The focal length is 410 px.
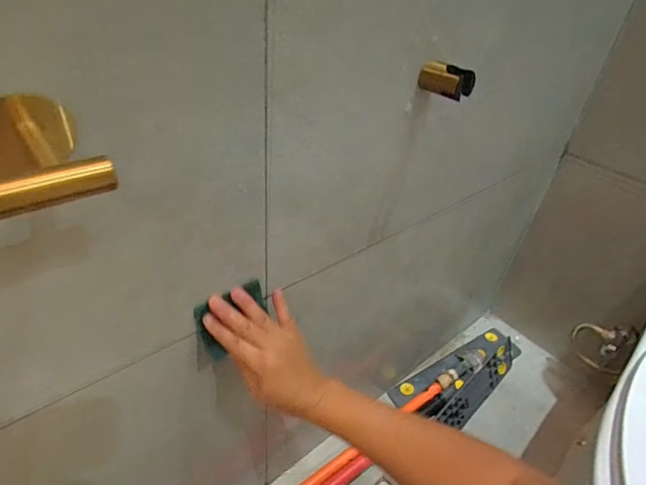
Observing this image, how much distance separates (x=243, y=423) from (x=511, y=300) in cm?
81.9

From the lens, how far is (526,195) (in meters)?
0.917

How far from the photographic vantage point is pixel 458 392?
35.70 inches

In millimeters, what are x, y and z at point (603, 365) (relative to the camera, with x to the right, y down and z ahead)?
(612, 268, 903)

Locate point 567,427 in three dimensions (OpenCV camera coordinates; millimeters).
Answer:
(545, 411, 920)

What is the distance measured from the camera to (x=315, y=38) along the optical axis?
33.7cm

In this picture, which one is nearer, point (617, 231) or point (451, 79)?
point (451, 79)

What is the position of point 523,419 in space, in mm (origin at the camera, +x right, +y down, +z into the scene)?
(457, 403, 943)

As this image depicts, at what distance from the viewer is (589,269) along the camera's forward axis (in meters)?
0.947

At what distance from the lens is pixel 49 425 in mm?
376

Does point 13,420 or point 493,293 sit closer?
point 13,420

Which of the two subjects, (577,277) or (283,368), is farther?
(577,277)

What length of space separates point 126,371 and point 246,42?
31.0 cm

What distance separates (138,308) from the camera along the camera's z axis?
0.365m

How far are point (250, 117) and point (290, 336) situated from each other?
9.11 inches

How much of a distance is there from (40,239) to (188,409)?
0.296 metres

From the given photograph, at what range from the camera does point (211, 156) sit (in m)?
0.335

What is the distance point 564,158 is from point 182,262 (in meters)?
0.856

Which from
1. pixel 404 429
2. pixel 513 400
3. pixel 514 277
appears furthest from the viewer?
pixel 514 277

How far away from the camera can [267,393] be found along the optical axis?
0.414 metres

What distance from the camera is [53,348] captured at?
33.2cm

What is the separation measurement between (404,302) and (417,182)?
0.287 m

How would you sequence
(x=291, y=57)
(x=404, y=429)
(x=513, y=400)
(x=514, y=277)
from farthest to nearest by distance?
(x=514, y=277) → (x=513, y=400) → (x=404, y=429) → (x=291, y=57)
